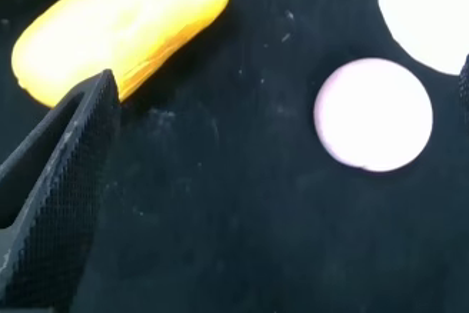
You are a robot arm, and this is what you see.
**Question:** Would the yellow loaf have to move leftward in the image to sit directly above or below the pale pink bun?
**Answer:** no

**Question:** If y coordinates were measured upward from the bottom edge of the photo, which of the pale pink bun or the yellow loaf would have the larger y?
**Answer:** the yellow loaf

**Question:** If the wrist camera were aimed at the yellow loaf, which way should it pan to aim at the pale pink bun, left or right?
**Answer:** right

